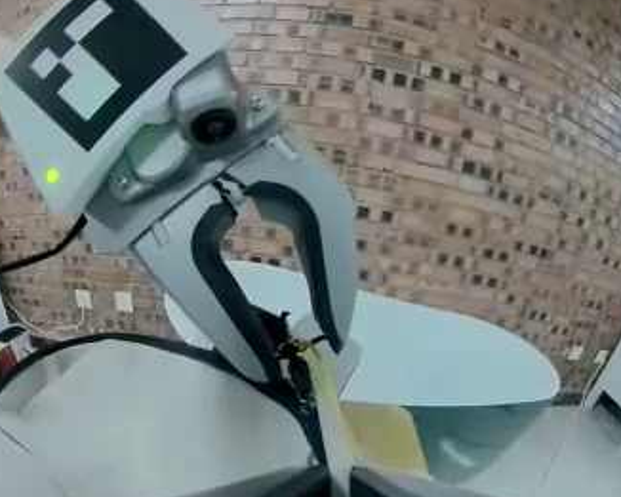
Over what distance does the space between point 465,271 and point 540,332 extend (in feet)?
1.852

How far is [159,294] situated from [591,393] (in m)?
2.449

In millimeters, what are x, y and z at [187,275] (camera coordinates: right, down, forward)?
(-57, 11, 131)

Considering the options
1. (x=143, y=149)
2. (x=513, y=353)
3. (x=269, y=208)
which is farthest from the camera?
(x=513, y=353)

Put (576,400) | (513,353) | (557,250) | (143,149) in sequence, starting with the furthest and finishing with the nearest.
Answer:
(576,400), (557,250), (513,353), (143,149)

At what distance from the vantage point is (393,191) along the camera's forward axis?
40.35 inches

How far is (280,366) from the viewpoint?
0.447 ft

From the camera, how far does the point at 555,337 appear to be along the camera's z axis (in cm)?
109.5

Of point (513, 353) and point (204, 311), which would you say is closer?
point (204, 311)

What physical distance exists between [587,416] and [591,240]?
111.5 centimetres

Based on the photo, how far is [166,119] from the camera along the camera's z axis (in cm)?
11.7

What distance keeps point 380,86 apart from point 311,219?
100.1cm

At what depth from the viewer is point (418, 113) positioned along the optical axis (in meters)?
0.955

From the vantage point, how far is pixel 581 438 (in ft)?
2.946

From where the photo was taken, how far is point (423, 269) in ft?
3.539

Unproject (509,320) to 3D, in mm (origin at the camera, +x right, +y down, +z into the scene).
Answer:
(908, 290, 1097)

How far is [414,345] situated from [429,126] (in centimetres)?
79.3

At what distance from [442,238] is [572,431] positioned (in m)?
1.341

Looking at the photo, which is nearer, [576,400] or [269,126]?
[269,126]

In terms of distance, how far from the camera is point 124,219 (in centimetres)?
12.9

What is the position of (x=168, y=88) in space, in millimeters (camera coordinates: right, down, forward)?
(-55, -65, 108)

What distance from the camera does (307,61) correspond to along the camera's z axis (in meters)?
0.945
